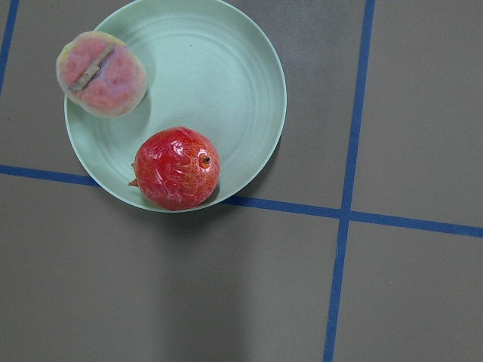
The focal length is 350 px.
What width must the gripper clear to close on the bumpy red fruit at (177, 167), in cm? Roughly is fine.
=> Approximately 8 cm
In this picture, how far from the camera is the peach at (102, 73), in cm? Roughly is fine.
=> Approximately 32 cm
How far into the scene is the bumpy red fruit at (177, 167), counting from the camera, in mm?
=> Approximately 306 mm
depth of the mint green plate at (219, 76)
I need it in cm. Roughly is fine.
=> Approximately 38 cm
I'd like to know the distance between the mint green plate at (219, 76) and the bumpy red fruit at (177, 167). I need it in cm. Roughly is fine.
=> Approximately 13 cm
